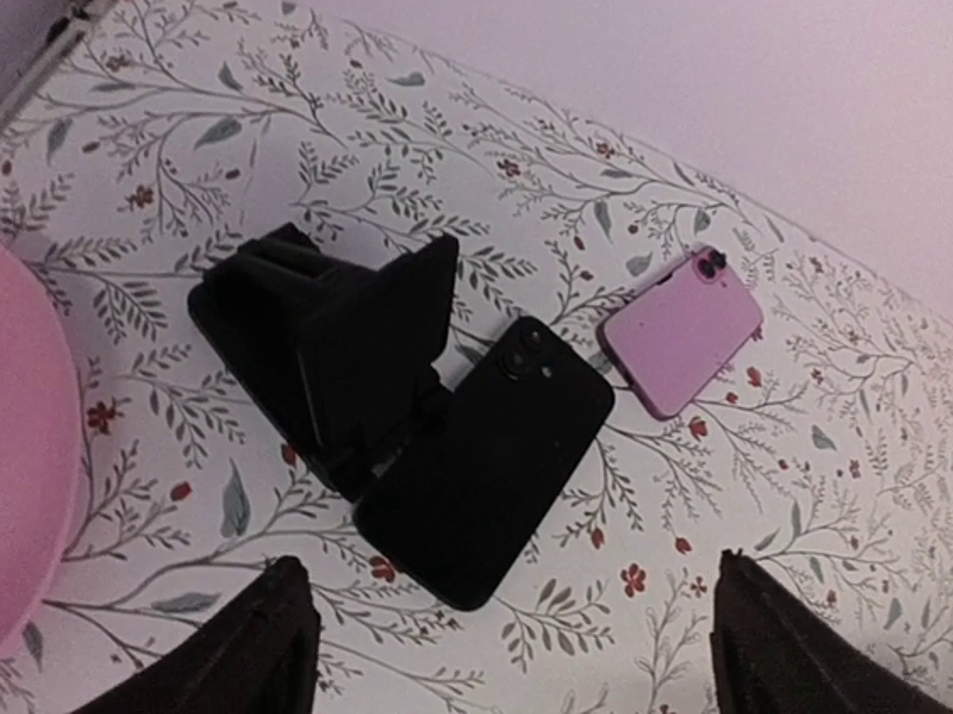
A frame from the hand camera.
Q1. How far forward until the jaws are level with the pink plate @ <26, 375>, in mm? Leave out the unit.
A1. 82

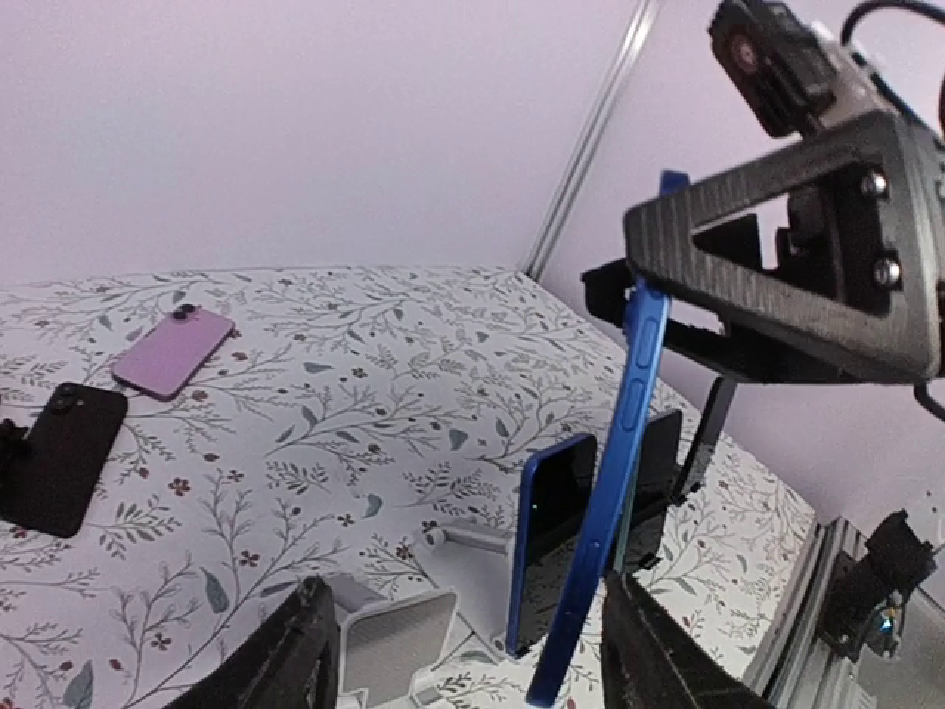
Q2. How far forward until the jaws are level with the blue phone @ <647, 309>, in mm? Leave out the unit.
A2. 38

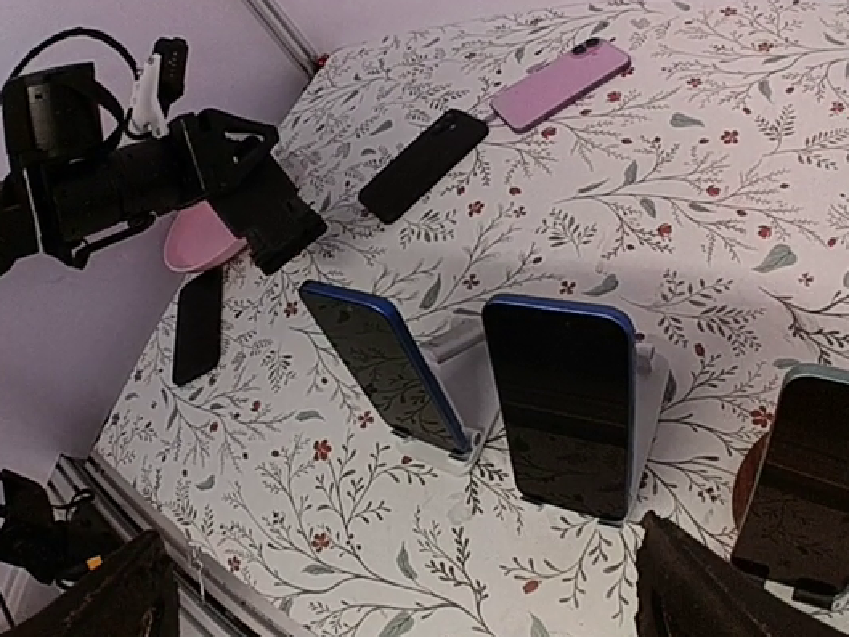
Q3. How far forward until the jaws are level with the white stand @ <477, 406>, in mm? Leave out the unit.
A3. 244

